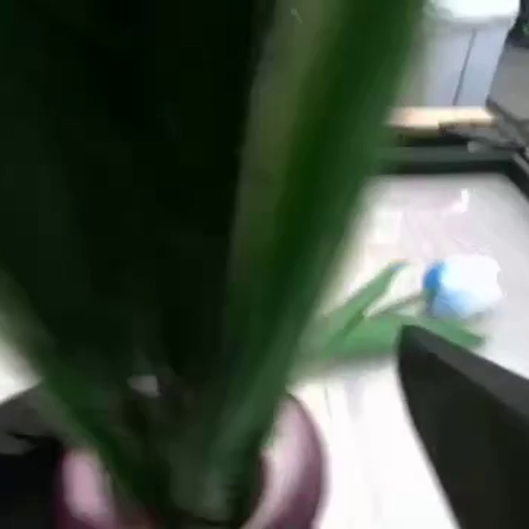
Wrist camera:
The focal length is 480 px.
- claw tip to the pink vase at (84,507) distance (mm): 54
